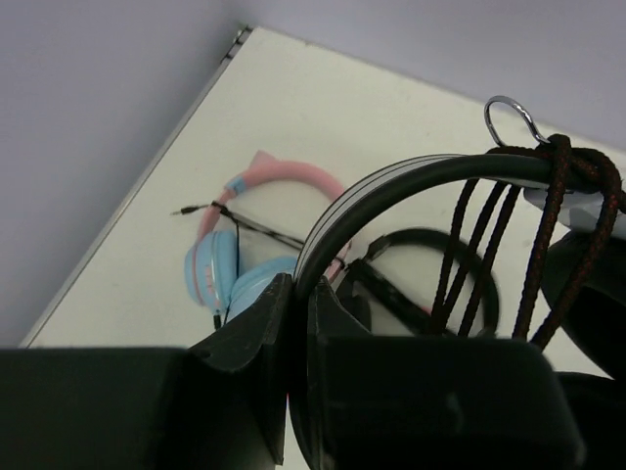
[INFO] point (271, 249) depth from viewpoint: 45.4 cm
[INFO] less depth (point (248, 263) vs point (291, 105)): point (248, 263)
[INFO] depth reading for point (545, 177): 13.2 cm
[INFO] point (162, 209) camera range: 49.8 cm
[INFO] camera-nearest of point (494, 295) and point (367, 211): point (367, 211)
[INFO] direct distance point (545, 177)–point (367, 211): 6.5 cm
